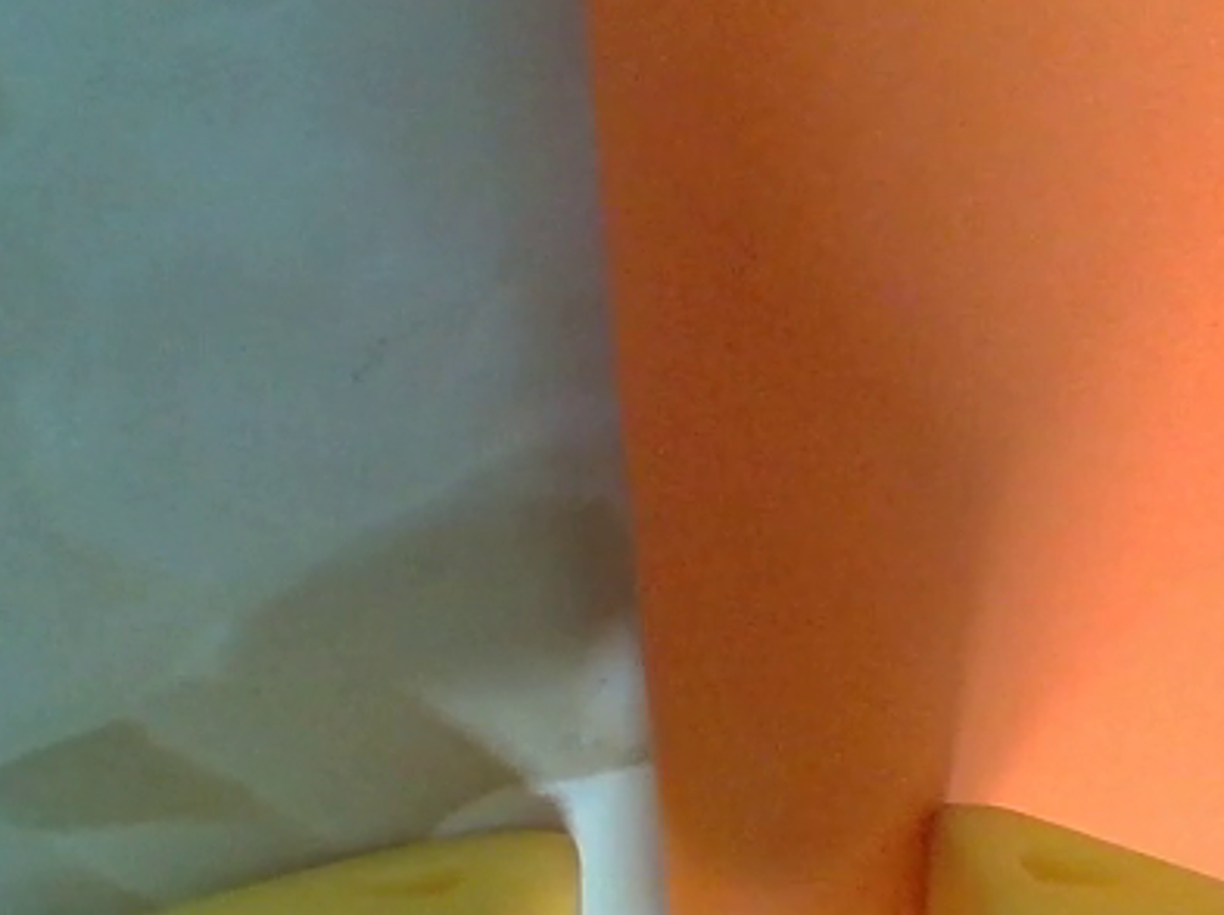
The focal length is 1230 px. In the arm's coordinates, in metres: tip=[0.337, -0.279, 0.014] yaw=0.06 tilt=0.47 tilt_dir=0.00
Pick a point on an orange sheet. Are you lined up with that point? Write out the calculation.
Orange sheet: at (1113, 54)
Where the gripper would land: (734, 862)
Error right in the image ≈ 0.026 m
Error up in the image ≈ 0.059 m
Image right, in the arm's axes = (cos(yaw), sin(yaw)) = (cos(0.06), sin(0.06)) = (0.998, 0.060)
Image up, in the arm's axes = (-sin(yaw), cos(yaw)) = (-0.060, 0.998)
Move = error right × image right + error up × image up = 0.026 × (0.998, 0.060) + 0.059 × (-0.060, 0.998) = (0.022, 0.060) m
Goal = tip + move = (0.337, -0.279) + (0.022, 0.060) = (0.359, -0.219) m
Length of the move = √(0.022² + 0.060²) = 0.064 m
Lined up (within 0.02 m)? 0.064 ≥ 0.02, so no
